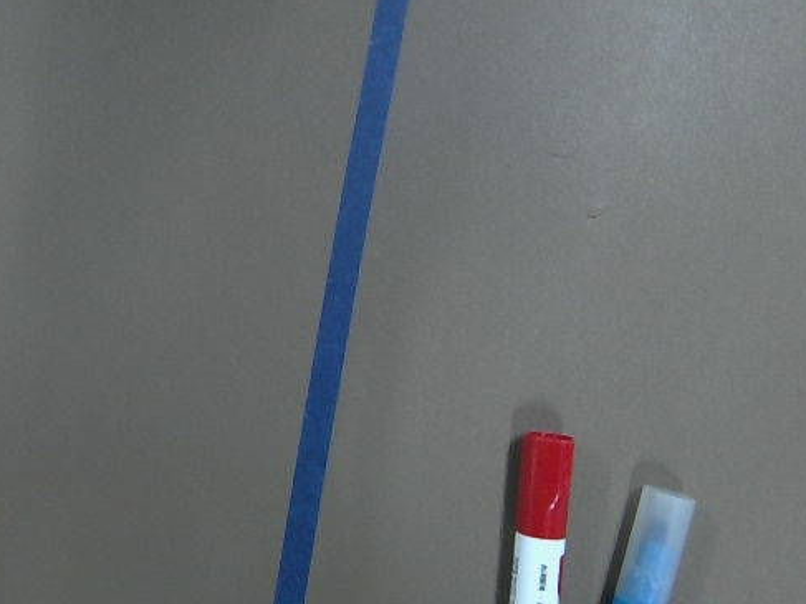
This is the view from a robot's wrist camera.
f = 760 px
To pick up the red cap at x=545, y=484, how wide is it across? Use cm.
approximately 1.5 cm
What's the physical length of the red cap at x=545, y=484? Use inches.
approximately 1.2 in
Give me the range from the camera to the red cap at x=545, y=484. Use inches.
approximately 9.1 in
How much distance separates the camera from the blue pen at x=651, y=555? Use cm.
approximately 23.1 cm
